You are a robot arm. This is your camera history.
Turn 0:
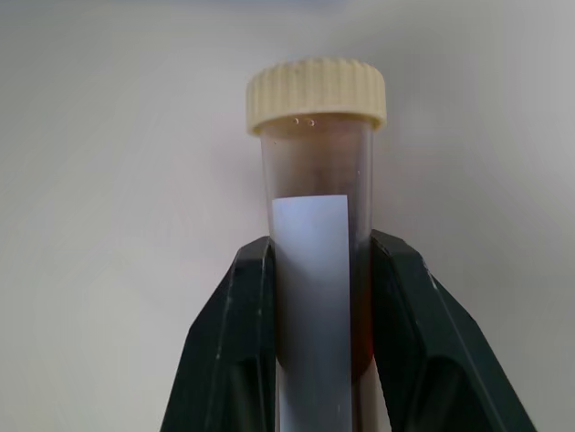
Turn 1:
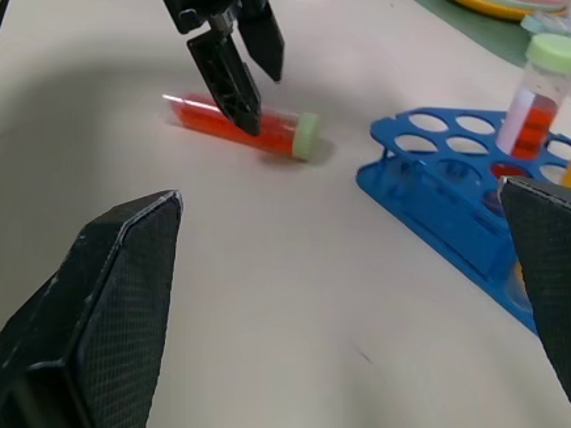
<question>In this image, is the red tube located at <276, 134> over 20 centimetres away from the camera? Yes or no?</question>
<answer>yes</answer>
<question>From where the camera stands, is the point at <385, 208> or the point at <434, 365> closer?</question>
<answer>the point at <434, 365></answer>
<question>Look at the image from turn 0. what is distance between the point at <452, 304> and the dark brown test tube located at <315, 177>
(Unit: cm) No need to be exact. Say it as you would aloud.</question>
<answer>four centimetres</answer>
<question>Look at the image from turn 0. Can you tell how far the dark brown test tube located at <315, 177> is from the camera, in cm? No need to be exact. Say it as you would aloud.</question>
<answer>eight centimetres</answer>
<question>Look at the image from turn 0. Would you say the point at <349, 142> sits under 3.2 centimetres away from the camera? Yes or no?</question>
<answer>no</answer>
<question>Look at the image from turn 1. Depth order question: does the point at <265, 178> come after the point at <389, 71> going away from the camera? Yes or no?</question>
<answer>no</answer>
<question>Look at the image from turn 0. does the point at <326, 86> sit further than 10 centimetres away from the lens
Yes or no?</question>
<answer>no</answer>
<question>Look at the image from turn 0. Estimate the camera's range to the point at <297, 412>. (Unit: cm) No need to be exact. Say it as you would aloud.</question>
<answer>eight centimetres</answer>
